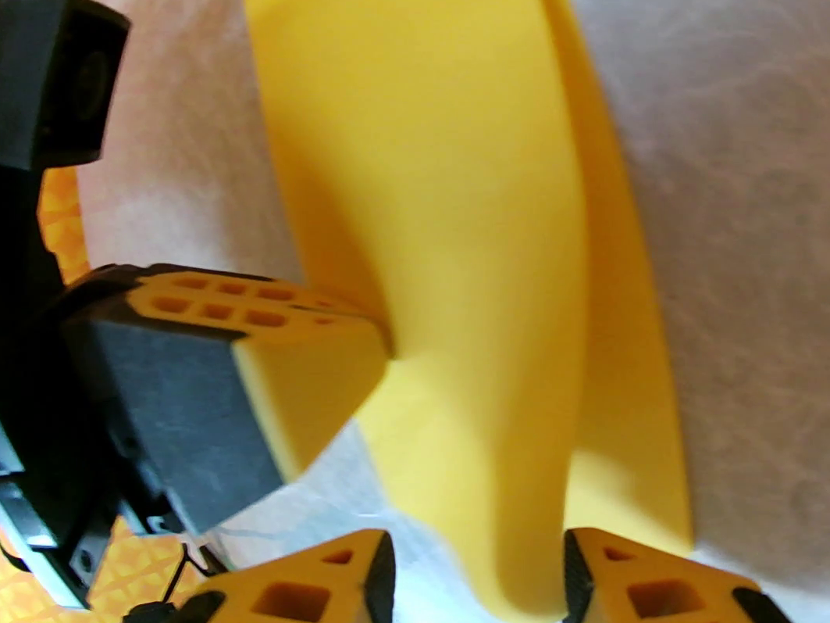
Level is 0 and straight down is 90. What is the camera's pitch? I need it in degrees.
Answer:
41
